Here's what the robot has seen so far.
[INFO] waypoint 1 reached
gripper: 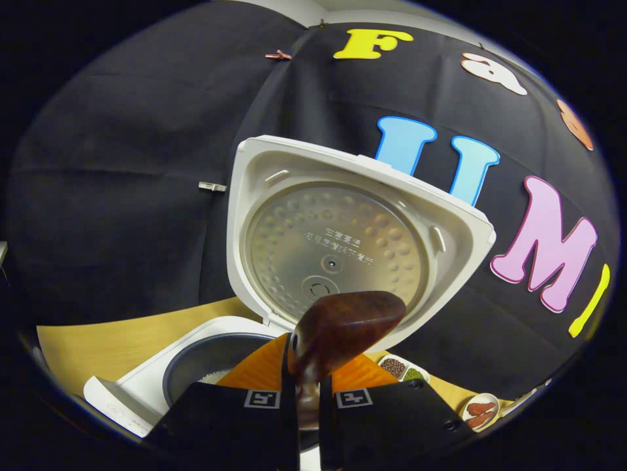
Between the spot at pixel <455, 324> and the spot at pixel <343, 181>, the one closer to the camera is the spot at pixel <343, 181>.
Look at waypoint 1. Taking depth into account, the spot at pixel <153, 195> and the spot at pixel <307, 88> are 66 cm apart.
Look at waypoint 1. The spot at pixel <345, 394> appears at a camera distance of 6 cm.
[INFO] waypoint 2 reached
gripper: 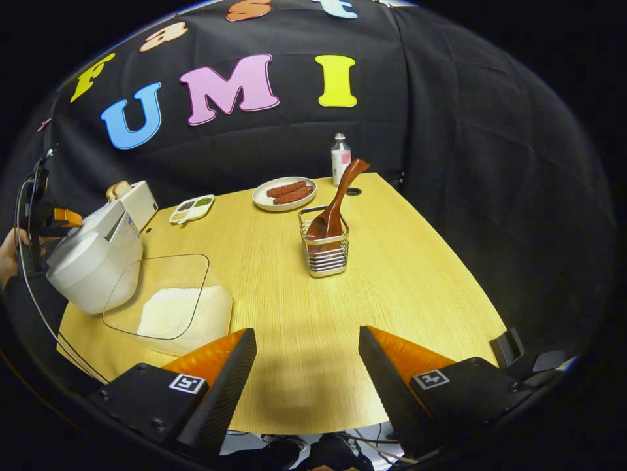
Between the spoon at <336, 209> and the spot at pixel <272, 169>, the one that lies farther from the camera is the spot at pixel <272, 169>.
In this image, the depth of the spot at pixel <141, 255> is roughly 43 cm.
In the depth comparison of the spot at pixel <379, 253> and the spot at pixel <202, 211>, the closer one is the spot at pixel <379, 253>.
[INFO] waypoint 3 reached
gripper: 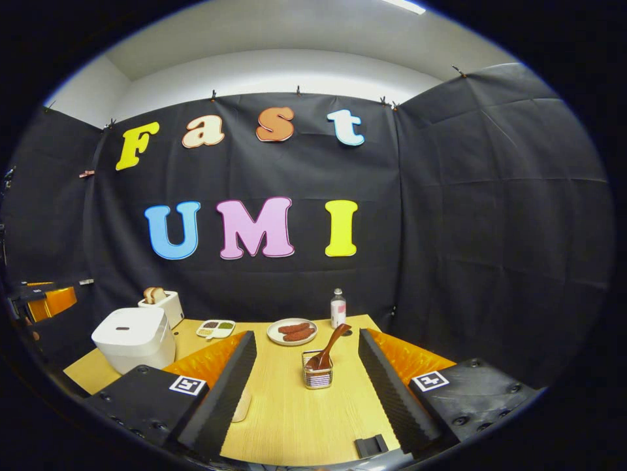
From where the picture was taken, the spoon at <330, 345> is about 46 cm away.
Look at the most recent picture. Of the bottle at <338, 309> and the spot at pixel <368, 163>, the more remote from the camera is the spot at pixel <368, 163>.
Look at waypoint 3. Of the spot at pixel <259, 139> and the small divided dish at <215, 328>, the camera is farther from the spot at pixel <259, 139>.
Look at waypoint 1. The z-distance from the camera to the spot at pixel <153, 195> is 45 cm.
